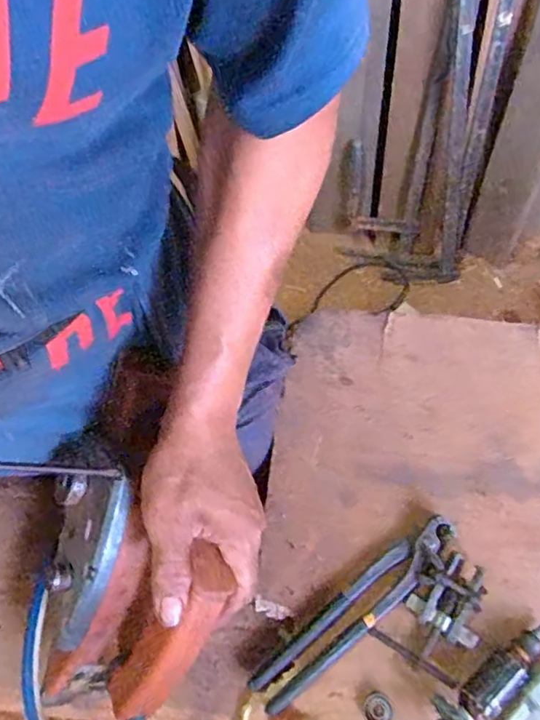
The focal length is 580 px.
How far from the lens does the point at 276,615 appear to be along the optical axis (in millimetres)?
519

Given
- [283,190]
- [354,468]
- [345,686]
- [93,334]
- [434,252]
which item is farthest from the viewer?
[434,252]

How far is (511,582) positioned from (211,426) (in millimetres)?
325

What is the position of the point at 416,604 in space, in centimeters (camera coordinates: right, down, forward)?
(12.7, 21.2, 50.1)

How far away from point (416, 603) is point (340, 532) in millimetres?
88

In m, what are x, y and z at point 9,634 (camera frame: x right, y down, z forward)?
(-0.236, 0.248, 0.528)

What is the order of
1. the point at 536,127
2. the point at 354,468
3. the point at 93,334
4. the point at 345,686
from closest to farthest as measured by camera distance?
1. the point at 93,334
2. the point at 345,686
3. the point at 354,468
4. the point at 536,127

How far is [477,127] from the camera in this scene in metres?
1.192

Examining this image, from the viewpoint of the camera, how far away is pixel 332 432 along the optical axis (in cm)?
57.7

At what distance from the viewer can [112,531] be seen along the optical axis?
1.328 feet

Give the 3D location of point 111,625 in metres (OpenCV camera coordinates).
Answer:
(-0.116, 0.195, 0.426)

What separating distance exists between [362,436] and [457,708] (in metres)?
0.241

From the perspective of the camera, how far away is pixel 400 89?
1.232m

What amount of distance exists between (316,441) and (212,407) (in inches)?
8.30

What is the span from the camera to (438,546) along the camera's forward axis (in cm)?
51.6

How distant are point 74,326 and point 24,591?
0.310 m

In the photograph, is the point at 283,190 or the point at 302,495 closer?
the point at 283,190

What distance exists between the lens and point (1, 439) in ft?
1.399

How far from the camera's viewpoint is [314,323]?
610 millimetres

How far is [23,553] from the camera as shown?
551 millimetres

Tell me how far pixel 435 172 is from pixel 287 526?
1.011 meters

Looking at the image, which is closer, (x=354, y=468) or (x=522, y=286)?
(x=354, y=468)

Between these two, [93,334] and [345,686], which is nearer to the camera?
[93,334]
